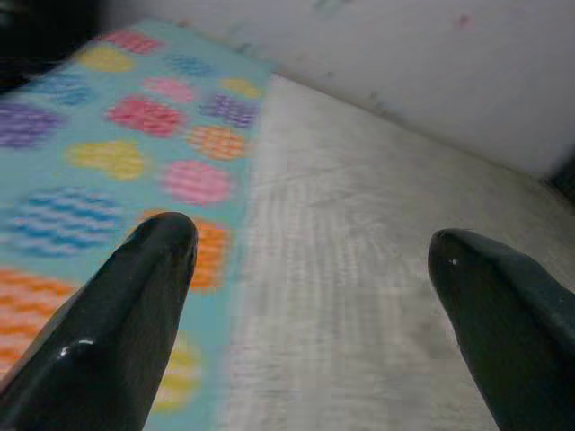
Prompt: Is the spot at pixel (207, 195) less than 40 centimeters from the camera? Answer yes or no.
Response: No.

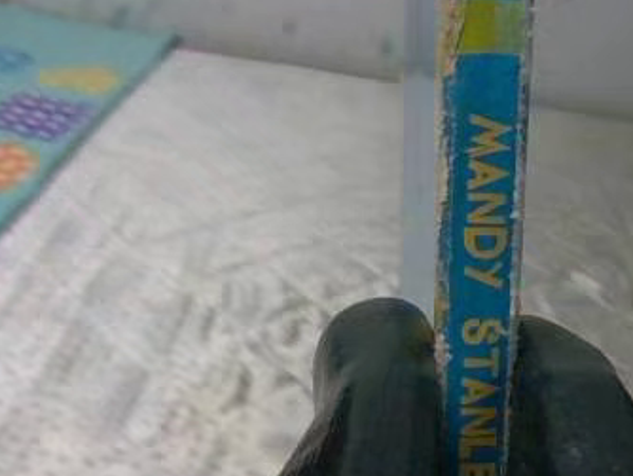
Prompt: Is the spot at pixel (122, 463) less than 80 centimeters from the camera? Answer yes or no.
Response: Yes.

